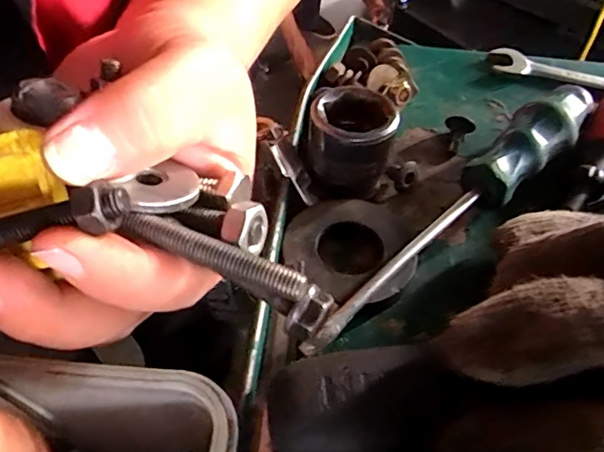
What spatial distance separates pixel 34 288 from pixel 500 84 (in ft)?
0.810

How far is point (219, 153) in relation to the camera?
0.549ft

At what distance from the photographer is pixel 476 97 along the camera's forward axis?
273 mm

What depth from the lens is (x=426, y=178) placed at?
0.229 metres

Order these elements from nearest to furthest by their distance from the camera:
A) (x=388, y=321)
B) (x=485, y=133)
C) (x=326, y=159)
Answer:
1. (x=388, y=321)
2. (x=326, y=159)
3. (x=485, y=133)

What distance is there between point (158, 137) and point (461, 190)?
0.138m

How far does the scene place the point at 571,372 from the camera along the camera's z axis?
0.121 meters

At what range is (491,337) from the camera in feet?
0.432

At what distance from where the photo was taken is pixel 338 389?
0.453 ft

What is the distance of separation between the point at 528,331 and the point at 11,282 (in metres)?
0.128

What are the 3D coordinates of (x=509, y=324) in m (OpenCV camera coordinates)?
(0.054, 0.026, 0.131)

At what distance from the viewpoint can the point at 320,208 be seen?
0.204 metres

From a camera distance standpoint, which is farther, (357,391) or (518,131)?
(518,131)

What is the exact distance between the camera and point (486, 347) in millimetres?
130

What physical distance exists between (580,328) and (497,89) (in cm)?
18.7

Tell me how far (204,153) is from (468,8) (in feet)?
5.397

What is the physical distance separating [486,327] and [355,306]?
0.048m

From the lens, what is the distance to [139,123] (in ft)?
0.421

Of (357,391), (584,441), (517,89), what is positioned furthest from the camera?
(517,89)

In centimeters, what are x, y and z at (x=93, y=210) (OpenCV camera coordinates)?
(-4.9, -0.4, 12.3)

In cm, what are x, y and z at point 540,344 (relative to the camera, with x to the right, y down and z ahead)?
(5.9, 2.9, 12.5)

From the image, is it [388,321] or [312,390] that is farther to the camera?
[388,321]
